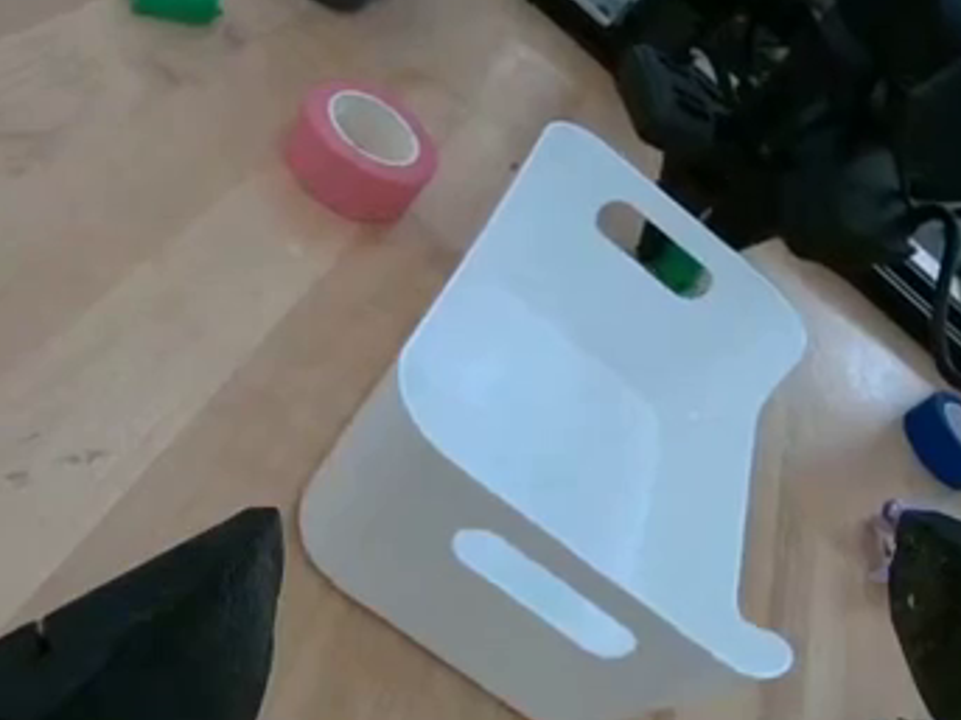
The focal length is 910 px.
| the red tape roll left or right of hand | left |
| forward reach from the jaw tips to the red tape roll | 280 millimetres |
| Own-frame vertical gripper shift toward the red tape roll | up |
